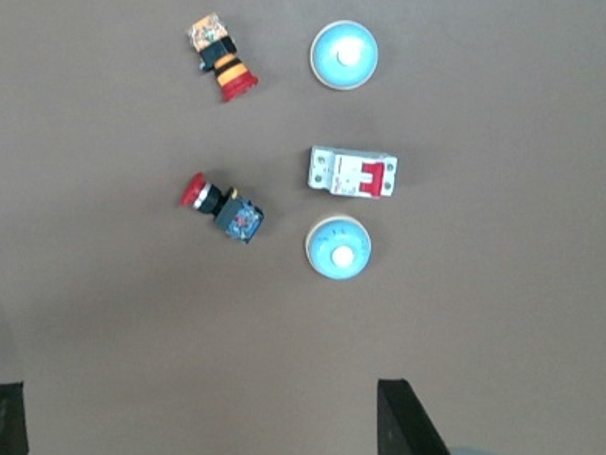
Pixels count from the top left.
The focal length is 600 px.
is the spot at (122, 62) behind the spot at (421, 319) depth-wise Nope.
From the camera, how far is the spot at (588, 174)? Say it as you would aloud. Sixty-two centimetres.
How far apart are the spot at (506, 116) and the spot at (421, 319) in real space, point to point? Say it as you would aloud. Twenty-two centimetres.
depth from camera for the spot at (353, 217)
Say it as you would aloud. Sixty-one centimetres.
distance from the spot at (588, 174) to the spot at (181, 403)? Say it as you would aloud. Forty-eight centimetres.
